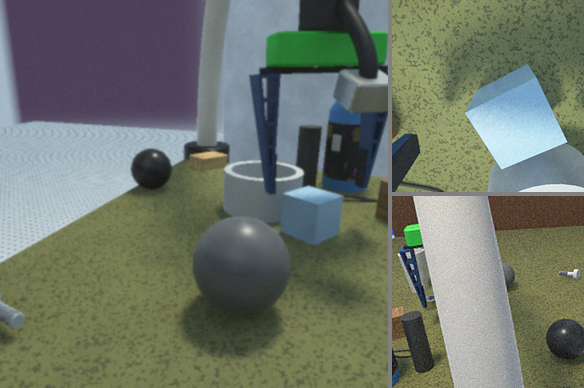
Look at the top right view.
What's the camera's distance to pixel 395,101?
about 15 cm

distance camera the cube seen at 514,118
about 10 cm

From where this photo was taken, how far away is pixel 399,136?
about 16 cm

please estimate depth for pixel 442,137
about 16 cm

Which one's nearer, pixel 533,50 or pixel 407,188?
pixel 533,50

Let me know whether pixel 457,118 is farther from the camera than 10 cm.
yep

